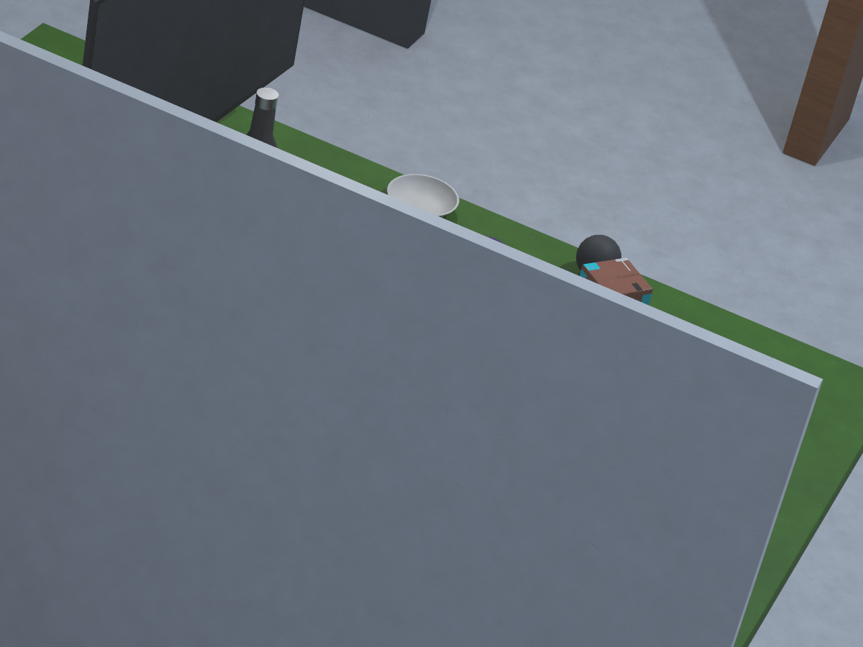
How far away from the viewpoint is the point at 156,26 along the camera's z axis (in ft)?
11.948

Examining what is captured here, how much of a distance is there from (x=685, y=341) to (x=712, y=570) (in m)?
0.304

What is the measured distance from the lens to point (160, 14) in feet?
11.938

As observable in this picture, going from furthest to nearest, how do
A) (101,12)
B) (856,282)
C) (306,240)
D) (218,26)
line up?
(856,282), (218,26), (101,12), (306,240)

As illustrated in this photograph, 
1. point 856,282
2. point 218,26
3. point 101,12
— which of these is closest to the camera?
point 101,12

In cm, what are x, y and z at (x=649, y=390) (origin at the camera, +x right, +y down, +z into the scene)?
(24.5, 7.5, 303.9)

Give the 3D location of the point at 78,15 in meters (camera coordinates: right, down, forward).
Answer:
(-0.745, -0.649, 5.705)

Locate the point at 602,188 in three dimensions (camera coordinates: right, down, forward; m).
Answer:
(0.349, -0.275, 5.528)

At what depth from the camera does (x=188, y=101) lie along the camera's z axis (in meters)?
3.835

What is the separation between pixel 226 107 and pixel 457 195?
370 mm

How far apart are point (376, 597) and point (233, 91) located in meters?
0.918

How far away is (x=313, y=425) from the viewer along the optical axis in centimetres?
328.6

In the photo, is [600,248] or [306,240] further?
[600,248]

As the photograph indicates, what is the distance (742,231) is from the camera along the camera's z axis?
5.494 meters

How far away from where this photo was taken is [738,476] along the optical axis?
3045 millimetres

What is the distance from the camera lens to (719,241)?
17.879ft

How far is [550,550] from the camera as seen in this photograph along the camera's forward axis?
321.9 cm

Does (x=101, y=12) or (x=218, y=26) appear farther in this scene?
(x=218, y=26)

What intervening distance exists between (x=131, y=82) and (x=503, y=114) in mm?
2118

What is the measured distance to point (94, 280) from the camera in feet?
10.916

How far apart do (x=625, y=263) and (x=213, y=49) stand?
674 mm

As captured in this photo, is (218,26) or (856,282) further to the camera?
(856,282)

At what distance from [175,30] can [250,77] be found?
304 mm
